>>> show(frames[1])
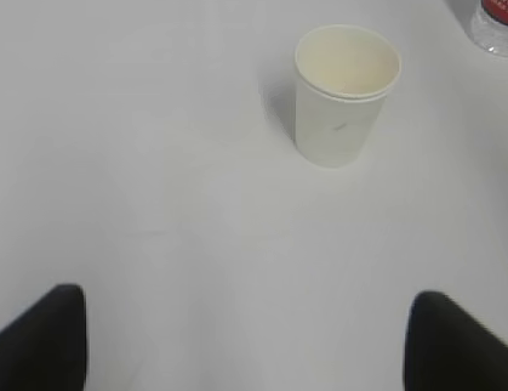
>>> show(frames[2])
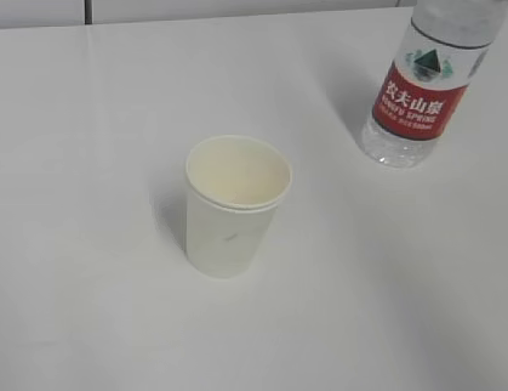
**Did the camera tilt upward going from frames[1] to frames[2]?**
yes

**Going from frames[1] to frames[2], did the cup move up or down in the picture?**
down

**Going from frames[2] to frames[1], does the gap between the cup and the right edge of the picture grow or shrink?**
shrink

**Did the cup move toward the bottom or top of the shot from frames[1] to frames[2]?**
bottom

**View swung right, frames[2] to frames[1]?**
no

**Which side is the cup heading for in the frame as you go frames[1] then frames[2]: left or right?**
left

